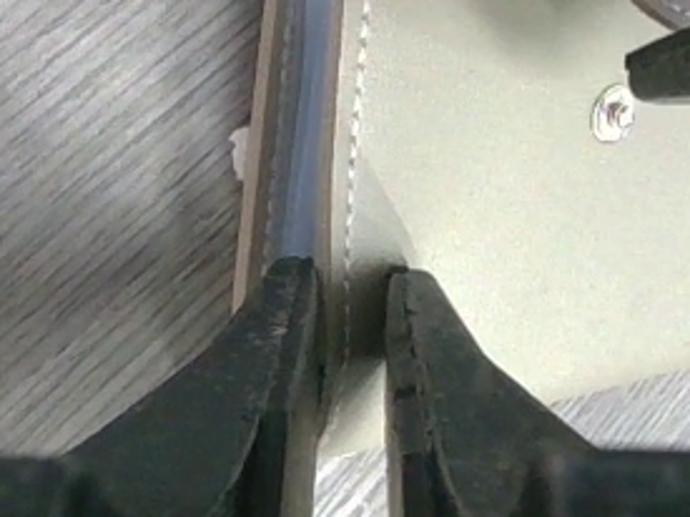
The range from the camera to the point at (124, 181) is 14.1 centimetres.
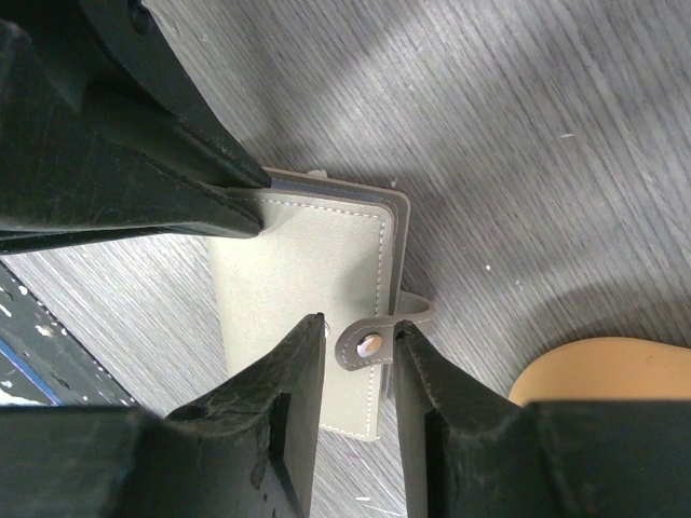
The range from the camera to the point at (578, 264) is 15.2 centimetres.
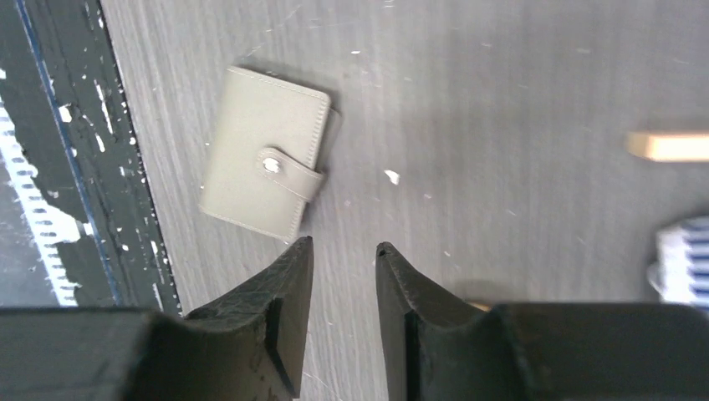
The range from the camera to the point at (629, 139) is 21.4 centimetres.
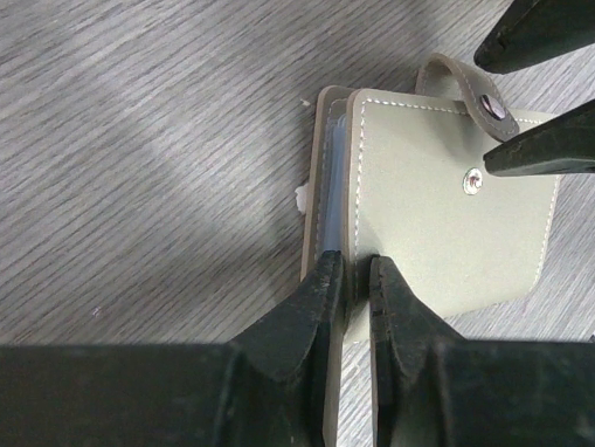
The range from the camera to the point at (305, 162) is 15.1 centimetres.
